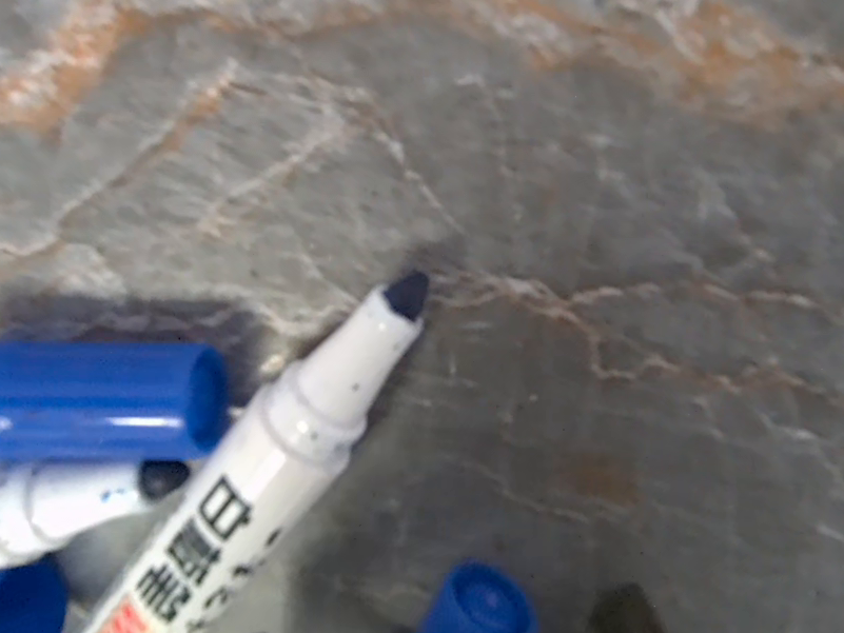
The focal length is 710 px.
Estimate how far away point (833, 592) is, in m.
0.091
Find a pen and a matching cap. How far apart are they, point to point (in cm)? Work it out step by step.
Pen: at (283, 455), depth ~ 8.1 cm
Matching cap: at (10, 402), depth ~ 8.4 cm
Offset across the image ~ 3.4 cm
Depth offset = 8.4 - 8.1 = 0.3 cm
Distance = sqrt(offset across the image**2 + depth offset**2) = sqrt(3.4**2 + 0.3**2) = 3.4 cm
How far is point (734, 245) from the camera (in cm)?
8.2
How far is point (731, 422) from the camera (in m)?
0.087
